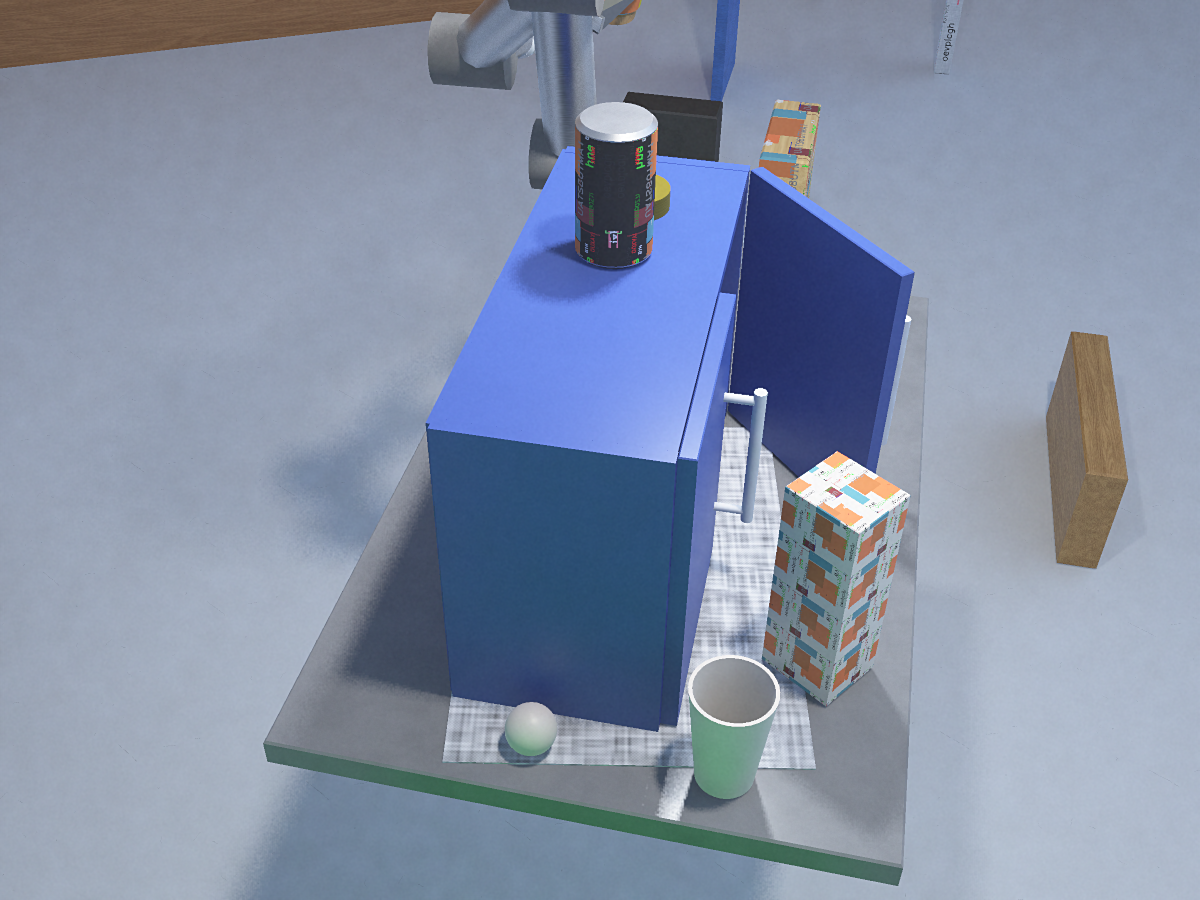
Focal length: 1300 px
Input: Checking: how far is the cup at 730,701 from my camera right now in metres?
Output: about 1.029 m
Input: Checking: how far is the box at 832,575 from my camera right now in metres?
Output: about 1.015 m
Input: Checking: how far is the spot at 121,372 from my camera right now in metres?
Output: about 2.832 m
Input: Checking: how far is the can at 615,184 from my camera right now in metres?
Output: about 1.029 m
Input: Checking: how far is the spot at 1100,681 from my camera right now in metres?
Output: about 2.190 m
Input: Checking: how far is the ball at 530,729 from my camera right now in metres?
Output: about 1.029 m
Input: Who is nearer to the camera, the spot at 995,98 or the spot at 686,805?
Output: the spot at 686,805
